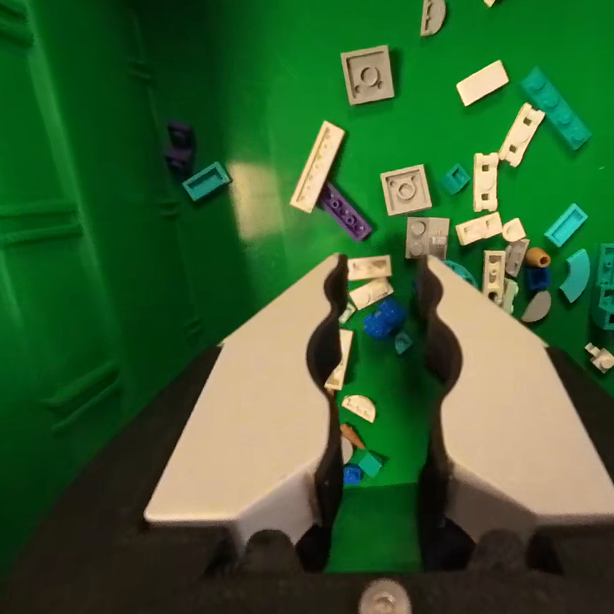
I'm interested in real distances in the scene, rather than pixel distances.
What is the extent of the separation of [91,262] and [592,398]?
0.132m

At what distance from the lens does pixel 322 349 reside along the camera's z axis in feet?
0.329

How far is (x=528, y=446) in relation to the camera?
0.223ft

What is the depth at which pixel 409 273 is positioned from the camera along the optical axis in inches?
6.79

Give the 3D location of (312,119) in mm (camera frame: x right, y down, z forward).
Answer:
(4, -68, 164)

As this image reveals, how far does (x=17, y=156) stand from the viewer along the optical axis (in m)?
0.120

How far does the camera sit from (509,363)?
8.5 centimetres

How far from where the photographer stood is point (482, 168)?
0.515ft

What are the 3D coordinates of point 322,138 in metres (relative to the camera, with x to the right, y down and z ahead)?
(0.007, -0.060, 0.160)

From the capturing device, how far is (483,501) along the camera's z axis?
0.064 meters

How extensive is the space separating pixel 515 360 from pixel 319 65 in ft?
0.416

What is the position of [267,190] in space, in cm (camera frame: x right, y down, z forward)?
(-1.3, -4.4, 17.4)

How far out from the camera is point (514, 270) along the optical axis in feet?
0.536

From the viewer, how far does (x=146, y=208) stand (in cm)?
16.5
